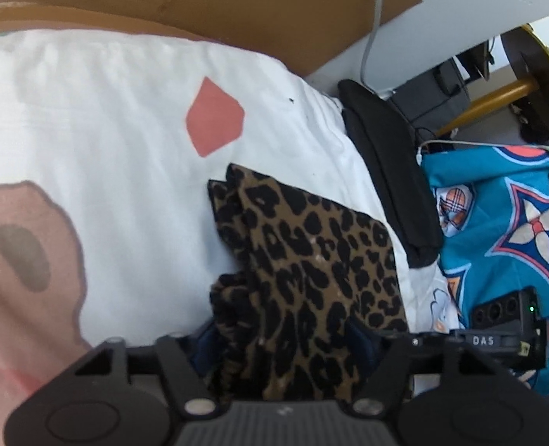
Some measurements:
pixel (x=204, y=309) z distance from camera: 0.143 m
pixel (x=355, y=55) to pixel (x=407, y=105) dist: 0.454 m
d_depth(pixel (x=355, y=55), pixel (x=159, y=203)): 0.217 m
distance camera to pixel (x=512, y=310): 0.198 m
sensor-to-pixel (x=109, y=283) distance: 0.115 m
